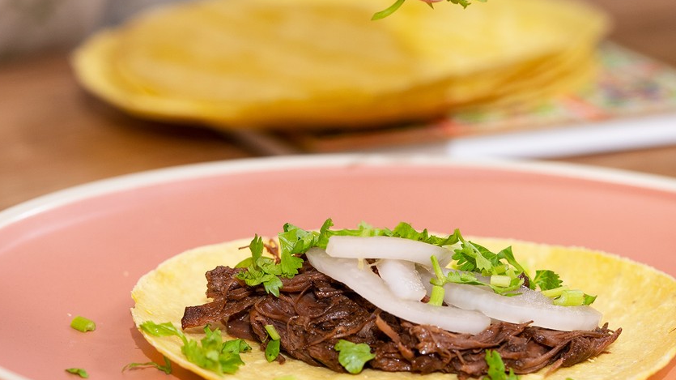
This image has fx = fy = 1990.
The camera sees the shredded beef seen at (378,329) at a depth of 0.515 m.
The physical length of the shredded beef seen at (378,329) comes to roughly 0.108 m.
